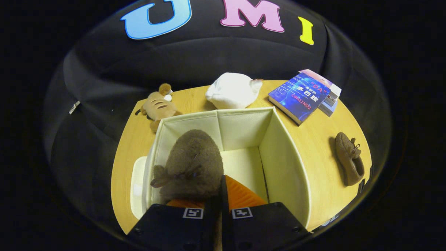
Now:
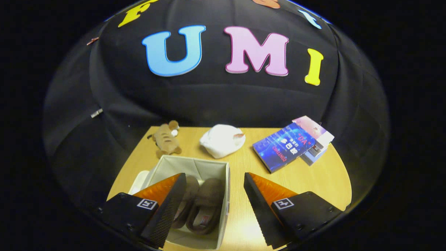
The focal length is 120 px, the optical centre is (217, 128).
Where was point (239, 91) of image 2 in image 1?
[237, 43]
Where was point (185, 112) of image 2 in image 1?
[176, 74]
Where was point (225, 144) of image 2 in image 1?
[240, 93]
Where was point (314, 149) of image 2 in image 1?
[329, 98]
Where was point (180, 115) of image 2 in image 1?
[170, 79]
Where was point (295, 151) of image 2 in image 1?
[315, 98]
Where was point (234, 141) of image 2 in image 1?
[251, 88]
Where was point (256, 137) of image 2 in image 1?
[266, 88]
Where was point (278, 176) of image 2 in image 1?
[306, 128]
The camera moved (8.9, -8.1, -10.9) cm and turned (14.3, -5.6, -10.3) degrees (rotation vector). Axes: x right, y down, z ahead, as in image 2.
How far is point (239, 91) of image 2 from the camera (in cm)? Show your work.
Match in image 1: (237, 43)
Lens distortion: too large to triangulate
Depth by eye ≈ 59.4 cm
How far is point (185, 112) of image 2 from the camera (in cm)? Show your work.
Match in image 1: (176, 74)
Lens distortion: too large to triangulate
Depth by eye ≈ 68.4 cm
